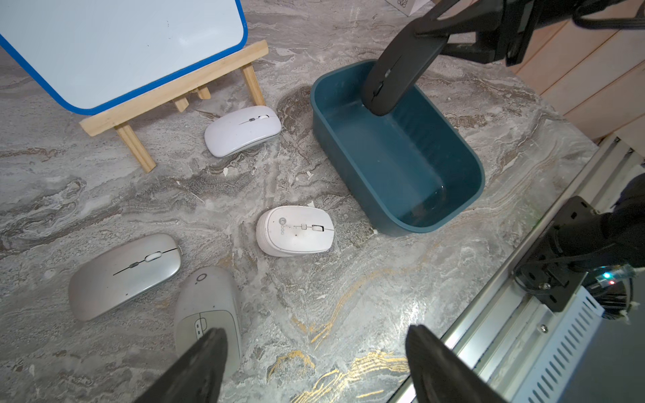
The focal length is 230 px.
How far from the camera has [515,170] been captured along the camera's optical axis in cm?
38.3

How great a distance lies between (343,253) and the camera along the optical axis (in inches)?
11.64

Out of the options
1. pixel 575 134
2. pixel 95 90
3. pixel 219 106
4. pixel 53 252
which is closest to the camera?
pixel 95 90

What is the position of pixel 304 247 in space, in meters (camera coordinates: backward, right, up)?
(-0.266, -0.015, -0.047)

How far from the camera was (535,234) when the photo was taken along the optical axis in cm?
34.4

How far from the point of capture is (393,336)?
269 millimetres

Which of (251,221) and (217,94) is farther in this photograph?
(217,94)

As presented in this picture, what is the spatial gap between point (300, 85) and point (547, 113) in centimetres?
48.9

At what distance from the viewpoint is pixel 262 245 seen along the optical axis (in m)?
0.269

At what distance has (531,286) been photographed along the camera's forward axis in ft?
1.003

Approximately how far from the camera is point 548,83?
0.466 m

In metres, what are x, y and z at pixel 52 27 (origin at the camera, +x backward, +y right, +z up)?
(-0.184, -0.216, 0.136)

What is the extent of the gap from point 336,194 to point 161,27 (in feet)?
0.853

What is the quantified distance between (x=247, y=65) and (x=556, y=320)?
522mm

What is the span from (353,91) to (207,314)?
0.341 m

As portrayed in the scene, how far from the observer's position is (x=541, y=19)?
20.3 cm

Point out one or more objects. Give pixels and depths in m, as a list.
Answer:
- slim black mouse (394, 76): 0.261 m
- flat white mouse (243, 131): 0.312 m
- pale grey oval mouse (206, 306): 0.224 m
- grey logo (283, 221): 0.270 m
- flat silver mouse (125, 275): 0.238 m

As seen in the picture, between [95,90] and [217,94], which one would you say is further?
[217,94]
